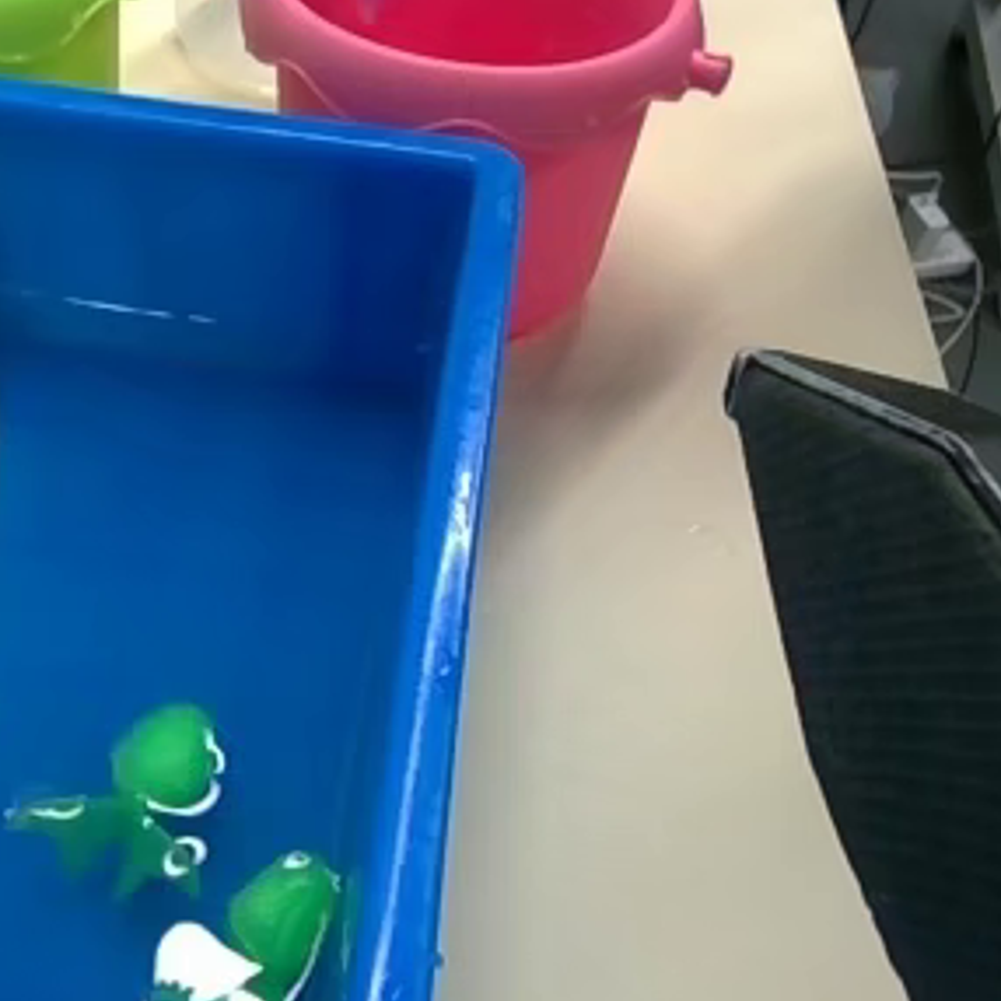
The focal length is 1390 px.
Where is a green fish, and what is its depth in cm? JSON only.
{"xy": [166, 757], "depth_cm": 25.2}
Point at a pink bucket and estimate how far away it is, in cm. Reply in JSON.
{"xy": [554, 22], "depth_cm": 37.5}
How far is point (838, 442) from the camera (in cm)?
8.0
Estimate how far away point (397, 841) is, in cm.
19.0
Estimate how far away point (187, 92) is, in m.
0.46
